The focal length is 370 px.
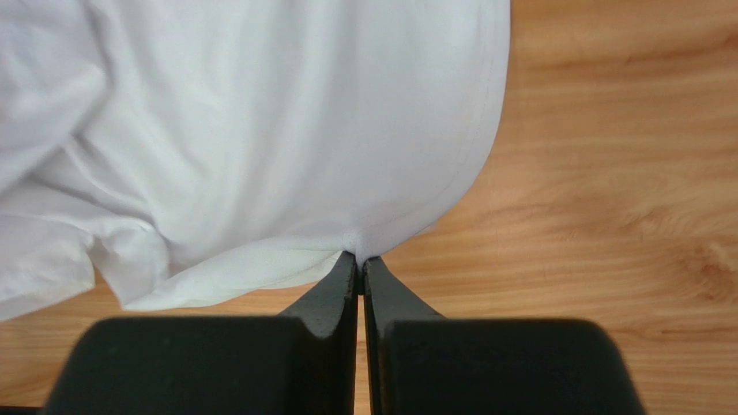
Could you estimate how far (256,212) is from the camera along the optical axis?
28.2 centimetres

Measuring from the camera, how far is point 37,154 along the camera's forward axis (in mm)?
297

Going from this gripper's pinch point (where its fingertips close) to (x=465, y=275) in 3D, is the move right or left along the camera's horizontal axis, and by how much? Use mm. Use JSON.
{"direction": "right", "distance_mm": 73}

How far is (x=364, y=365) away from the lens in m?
0.047

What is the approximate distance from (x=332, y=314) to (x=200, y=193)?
23.9 centimetres

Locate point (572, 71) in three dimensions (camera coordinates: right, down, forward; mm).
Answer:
(131, -85, 231)

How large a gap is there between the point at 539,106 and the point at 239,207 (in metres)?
0.222

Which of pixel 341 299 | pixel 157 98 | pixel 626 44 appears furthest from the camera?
pixel 157 98

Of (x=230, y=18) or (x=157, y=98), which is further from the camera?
(x=157, y=98)

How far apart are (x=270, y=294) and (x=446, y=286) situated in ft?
0.449

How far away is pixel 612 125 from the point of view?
0.232 meters

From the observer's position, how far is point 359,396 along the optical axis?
8.9 centimetres

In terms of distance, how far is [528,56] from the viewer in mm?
235

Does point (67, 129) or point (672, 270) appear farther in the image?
point (67, 129)

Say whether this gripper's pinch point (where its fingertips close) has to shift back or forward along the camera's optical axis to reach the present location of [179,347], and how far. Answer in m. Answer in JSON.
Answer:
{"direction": "back", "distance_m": 0.117}

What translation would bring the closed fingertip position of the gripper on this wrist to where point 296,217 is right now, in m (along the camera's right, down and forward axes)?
(-0.050, -0.009, 0.129)

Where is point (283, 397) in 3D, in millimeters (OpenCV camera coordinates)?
(-7, 17, 32)

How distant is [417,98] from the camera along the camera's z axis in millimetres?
247

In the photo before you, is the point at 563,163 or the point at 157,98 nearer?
the point at 563,163

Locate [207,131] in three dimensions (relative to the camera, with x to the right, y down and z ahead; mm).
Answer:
(-116, -56, 275)

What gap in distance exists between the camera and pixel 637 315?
0.246 metres

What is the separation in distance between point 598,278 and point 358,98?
20.1 centimetres

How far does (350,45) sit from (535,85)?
0.400 ft

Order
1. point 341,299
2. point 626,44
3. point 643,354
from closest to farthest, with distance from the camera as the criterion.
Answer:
point 341,299
point 626,44
point 643,354

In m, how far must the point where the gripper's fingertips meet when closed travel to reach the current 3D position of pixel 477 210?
0.133

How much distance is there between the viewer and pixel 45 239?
1.028ft

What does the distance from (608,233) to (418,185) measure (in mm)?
128
